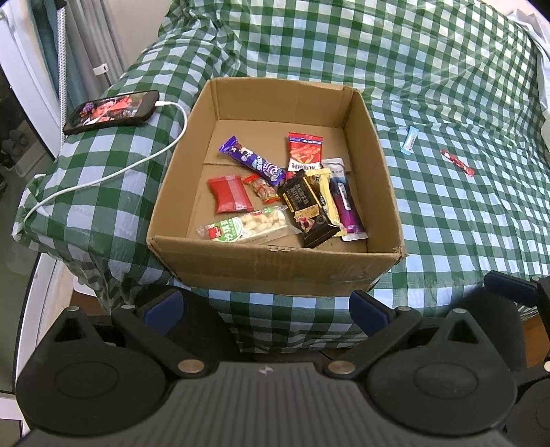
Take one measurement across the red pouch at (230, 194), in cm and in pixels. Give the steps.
Actual size ≈ 4.9 cm
Endpoints: (215, 200), (245, 190)
Size in pixels = √((245 - 215)² + (200 - 190)²) = 32 px
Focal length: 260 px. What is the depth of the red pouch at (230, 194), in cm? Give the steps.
Distance from the camera = focal length × actual size / size in pixels = 260 × 4.9 / 32 = 39.8 cm
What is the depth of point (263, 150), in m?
0.455
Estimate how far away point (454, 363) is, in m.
0.049
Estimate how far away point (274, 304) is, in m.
0.354
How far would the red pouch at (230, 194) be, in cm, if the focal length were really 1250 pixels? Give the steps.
Distance from the camera = focal length × actual size / size in pixels = 1250 × 4.9 / 32 = 191.4 cm
